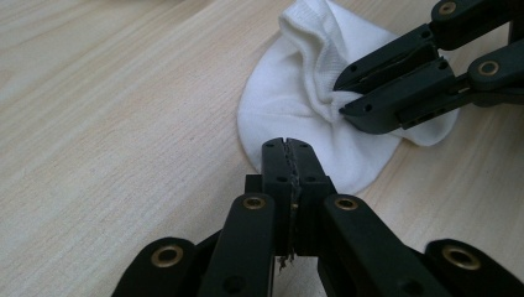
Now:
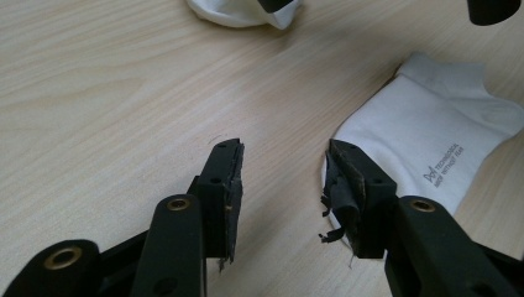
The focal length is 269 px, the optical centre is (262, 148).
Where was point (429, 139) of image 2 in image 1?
hidden
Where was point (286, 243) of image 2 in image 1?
hidden
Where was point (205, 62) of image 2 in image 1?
[99, 37]
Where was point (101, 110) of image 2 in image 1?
out of view
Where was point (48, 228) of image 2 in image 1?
out of view
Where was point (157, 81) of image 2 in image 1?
[33, 70]
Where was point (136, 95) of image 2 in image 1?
[2, 93]
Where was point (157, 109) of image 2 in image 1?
[30, 107]
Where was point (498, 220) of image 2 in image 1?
[488, 190]
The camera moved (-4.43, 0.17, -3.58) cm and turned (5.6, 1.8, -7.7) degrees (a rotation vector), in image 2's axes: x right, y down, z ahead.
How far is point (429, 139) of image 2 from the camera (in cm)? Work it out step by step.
Match in image 1: hidden, so can't triangulate
Depth ≈ 18.0 cm
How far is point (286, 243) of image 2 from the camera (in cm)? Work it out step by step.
Match in image 1: hidden, so can't triangulate
Depth ≈ 12.8 cm
